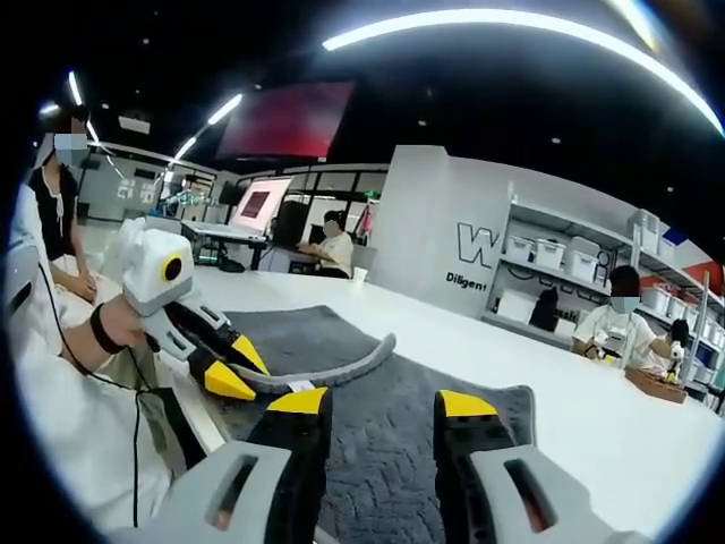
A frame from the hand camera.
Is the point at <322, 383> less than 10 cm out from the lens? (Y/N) N
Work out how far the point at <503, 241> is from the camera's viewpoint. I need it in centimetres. About 211.1 cm
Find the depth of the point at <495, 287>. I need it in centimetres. About 252.2 cm
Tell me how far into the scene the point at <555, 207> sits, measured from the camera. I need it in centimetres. About 218.0 cm
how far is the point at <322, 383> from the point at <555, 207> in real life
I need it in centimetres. About 310.9 cm
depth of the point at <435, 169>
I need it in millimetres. About 2839 mm
